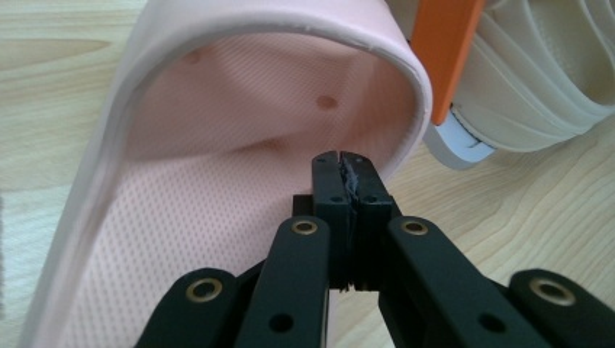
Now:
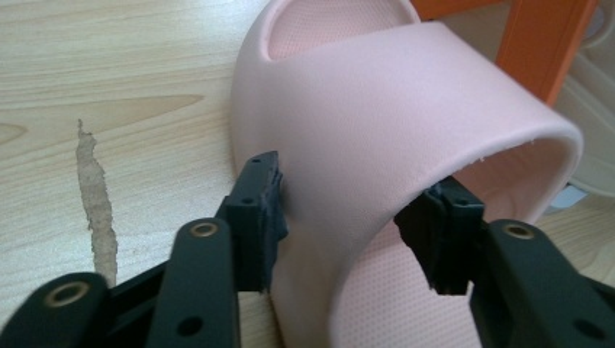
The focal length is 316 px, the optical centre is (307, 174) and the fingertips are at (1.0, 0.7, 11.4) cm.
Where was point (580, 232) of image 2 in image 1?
[489, 185]
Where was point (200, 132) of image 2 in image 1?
[106, 81]
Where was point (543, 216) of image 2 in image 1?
[456, 169]
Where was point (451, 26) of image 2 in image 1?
out of view
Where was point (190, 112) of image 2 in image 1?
[94, 58]
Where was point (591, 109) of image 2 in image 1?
[496, 67]
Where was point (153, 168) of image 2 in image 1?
[46, 118]
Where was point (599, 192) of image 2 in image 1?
[506, 148]
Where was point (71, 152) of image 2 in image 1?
out of view
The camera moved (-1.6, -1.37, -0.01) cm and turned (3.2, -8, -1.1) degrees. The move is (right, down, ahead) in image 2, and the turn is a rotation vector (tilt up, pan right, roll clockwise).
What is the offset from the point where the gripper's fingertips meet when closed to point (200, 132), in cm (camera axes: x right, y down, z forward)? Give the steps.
In image 1: (106, 81)
Lens distortion: small
With the camera's turn undone = (106, 81) rotated by (-3.2, 8, 1.1) degrees = (167, 103)
Disparity in x = 167 - 200 = -33 px
Pixels from centre = 167 - 307 = -140 px
Depth = (focal length * move right - pixels from centre * move ahead) / disparity = (316 * (-1.6) - (-140) * (-0.01)) / (-33) = (-505.6 - 1.4) / (-33) = -507 / (-33) = 15.4 cm
Right of the camera = (x - centre x) * depth / focal length = (200 - 307) * 15.4 / 316 = -5.2 cm
Down from the camera = (y - centre y) * depth / focal length = (132 - 174) * 15.4 / 316 = -2.0 cm
From the fingertips = (right, down, depth) - fingertips = (-5.2, -2.0, 15.4) - (1.0, 0.7, 11.4) = (-6.2, -2.7, 4.0) cm
Between the fingers? no
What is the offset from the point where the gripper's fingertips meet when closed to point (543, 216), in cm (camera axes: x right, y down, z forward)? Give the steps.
In image 1: (456, 169)
Lens distortion: small
With the camera's turn undone = (456, 169) rotated by (-3.2, 8, 1.1) degrees = (514, 191)
Disparity in x = 514 - 543 = -29 px
Pixels from centre = 514 - 307 = 207 px
Depth = (focal length * move right - pixels from centre * move ahead) / disparity = (316 * (-1.6) - 207 * (-0.01)) / (-29) = (-505.6 - (-2.07)) / (-29) = -503.53 / (-29) = 17.4 cm
Right of the camera = (x - centre x) * depth / focal length = (543 - 307) * 17.4 / 316 = 13.0 cm
Down from the camera = (y - centre y) * depth / focal length = (216 - 174) * 17.4 / 316 = 2.3 cm
From the fingertips = (right, down, depth) - fingertips = (13.0, 2.3, 17.4) - (1.0, 0.7, 11.4) = (12.0, 1.6, 6.0) cm
Between the fingers? no
